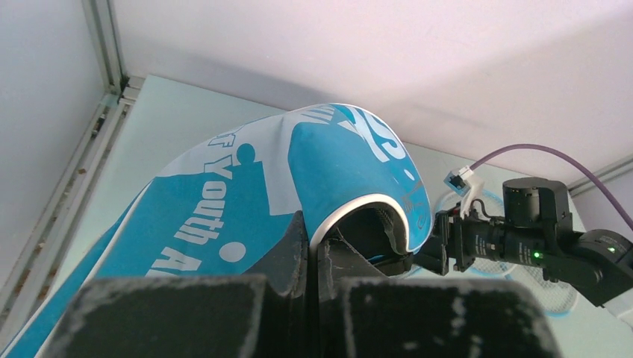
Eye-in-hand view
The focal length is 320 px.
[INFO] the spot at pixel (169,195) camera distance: 178 mm
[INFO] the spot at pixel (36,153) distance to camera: 426 mm
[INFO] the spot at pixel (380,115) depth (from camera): 691 mm
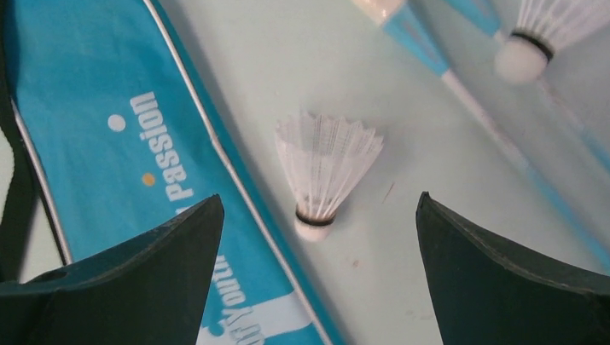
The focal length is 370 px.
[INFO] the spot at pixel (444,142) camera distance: 242 mm
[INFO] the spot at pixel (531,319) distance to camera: 67 mm
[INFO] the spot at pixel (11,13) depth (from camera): 213 mm
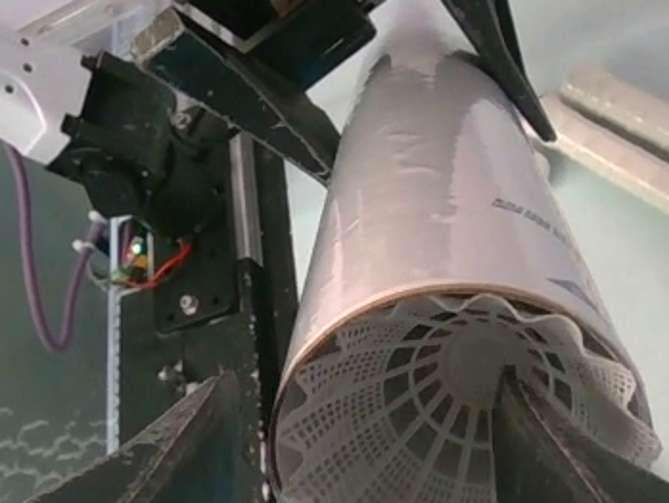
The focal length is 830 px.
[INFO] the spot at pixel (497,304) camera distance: 133 mm
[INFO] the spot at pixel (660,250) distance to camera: 482 mm
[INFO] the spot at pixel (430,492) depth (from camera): 156 mm
